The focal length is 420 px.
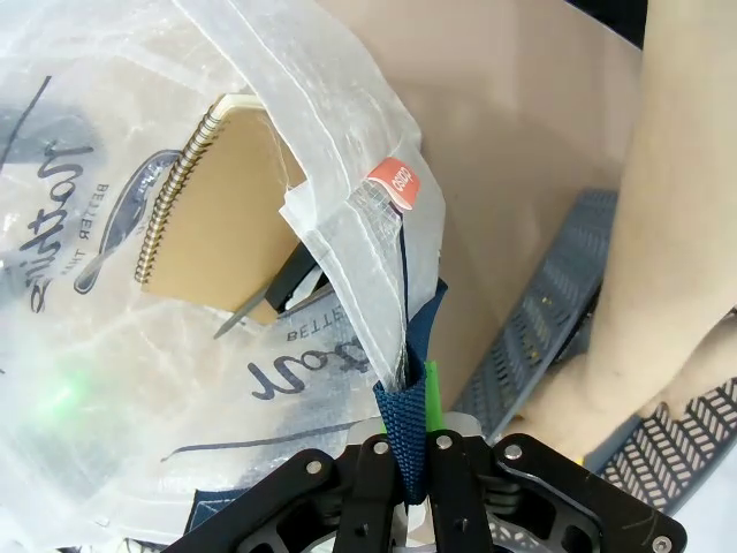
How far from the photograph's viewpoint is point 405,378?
11.2cm

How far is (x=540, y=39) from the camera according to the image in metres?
0.296

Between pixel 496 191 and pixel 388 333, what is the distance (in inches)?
10.81

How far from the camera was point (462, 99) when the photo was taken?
0.326 metres

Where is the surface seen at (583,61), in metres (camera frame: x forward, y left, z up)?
(0.294, -0.194, 0.199)

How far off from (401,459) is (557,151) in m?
0.318

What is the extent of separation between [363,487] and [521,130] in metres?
0.326

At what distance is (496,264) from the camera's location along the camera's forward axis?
14.12 inches

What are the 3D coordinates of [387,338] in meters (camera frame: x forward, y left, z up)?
(0.108, -0.007, -0.013)

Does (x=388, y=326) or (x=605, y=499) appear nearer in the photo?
(x=605, y=499)

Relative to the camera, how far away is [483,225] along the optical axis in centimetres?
35.2

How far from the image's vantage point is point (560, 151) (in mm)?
322

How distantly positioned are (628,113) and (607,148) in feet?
0.133

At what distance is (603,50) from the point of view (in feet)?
0.938

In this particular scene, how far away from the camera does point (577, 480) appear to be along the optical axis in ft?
0.261

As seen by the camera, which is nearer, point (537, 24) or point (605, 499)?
point (605, 499)

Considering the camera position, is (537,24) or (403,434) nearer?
(403,434)
